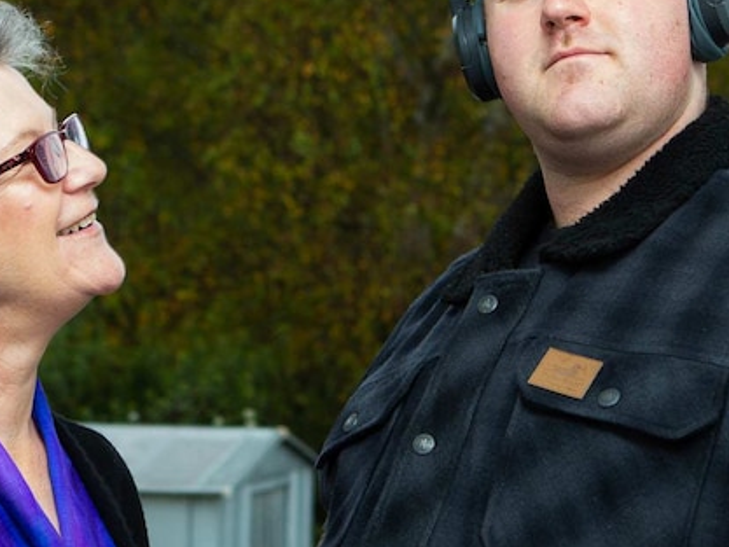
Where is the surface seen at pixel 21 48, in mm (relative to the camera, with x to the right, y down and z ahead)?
(-565, -373, 2693)

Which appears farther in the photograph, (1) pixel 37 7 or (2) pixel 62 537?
(1) pixel 37 7

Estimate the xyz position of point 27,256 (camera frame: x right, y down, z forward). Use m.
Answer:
(-0.53, -0.03, 2.56)

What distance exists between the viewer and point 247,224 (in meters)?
11.2

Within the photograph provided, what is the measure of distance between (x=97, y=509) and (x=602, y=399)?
1144 mm

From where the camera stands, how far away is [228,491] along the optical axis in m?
5.37

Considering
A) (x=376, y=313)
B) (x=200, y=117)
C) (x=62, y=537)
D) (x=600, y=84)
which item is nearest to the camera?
(x=600, y=84)

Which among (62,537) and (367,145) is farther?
(367,145)

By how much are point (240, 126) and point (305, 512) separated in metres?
4.46

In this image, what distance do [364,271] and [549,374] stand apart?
8.27m

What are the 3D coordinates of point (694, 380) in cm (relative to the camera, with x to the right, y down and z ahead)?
(38, 12, 191)

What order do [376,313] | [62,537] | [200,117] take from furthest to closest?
[200,117] > [376,313] > [62,537]

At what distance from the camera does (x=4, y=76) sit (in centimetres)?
262

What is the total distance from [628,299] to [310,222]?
27.8ft

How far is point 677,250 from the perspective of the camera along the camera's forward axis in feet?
6.77

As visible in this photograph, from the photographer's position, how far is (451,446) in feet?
7.05

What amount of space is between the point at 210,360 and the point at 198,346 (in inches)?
15.7

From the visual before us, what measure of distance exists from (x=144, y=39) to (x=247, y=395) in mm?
4390

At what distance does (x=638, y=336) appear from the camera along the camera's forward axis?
2.02 metres

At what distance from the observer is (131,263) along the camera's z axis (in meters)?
11.5

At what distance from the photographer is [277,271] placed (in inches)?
415

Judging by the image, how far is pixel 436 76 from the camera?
35.1 feet
